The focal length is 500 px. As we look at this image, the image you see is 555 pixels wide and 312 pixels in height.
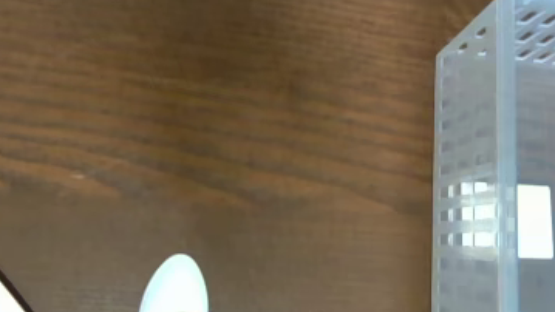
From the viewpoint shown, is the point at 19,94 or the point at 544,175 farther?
the point at 544,175

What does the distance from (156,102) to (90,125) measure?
0.130 ft

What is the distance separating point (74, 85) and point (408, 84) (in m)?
0.202

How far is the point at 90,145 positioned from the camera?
0.913ft

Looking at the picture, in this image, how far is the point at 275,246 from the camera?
11.38 inches

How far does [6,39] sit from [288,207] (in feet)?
0.616

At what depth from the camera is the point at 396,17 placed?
32.8 centimetres

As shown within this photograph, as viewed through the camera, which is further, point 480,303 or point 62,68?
point 62,68

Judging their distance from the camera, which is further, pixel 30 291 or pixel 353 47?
pixel 353 47

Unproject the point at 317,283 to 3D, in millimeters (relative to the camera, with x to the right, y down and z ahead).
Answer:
(23, 74, 290)

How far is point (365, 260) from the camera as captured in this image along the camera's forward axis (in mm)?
298

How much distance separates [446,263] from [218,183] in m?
0.137

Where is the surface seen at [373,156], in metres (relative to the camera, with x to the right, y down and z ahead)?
(0.058, 0.001, 0.309)

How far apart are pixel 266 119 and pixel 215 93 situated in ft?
0.111

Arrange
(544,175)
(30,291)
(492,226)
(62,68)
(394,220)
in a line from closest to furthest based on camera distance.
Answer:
1. (492,226)
2. (30,291)
3. (62,68)
4. (394,220)
5. (544,175)

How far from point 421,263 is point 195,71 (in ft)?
0.581

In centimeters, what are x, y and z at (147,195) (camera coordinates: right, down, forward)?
(-7.3, 2.2, 28.0)

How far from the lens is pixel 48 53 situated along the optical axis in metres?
0.282

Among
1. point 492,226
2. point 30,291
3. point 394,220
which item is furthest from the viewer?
point 394,220

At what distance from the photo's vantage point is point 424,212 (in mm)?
310

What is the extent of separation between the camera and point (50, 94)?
27.9 cm

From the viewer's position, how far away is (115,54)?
0.290 metres

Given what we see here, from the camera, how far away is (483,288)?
243 millimetres
